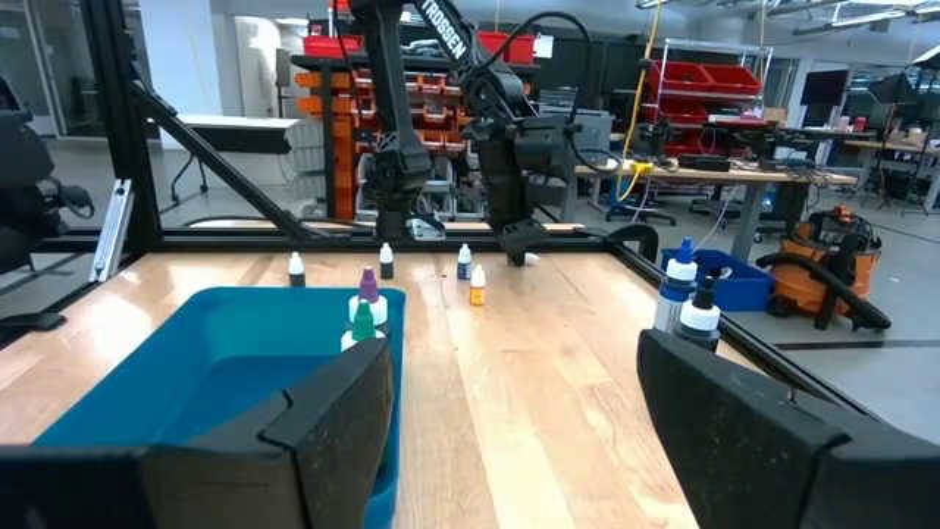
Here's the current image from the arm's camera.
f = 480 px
> To centre the blue tray seen at column 246, row 338, which direction would be productive to pan, left or right?
(1) left
(2) right
(1)
> Suppose a fan blew on the blue tray seen at column 246, row 338 from the side that faces the centre of the picture. Which way would it get pushed, left or right?
(1) left
(2) right
(1)
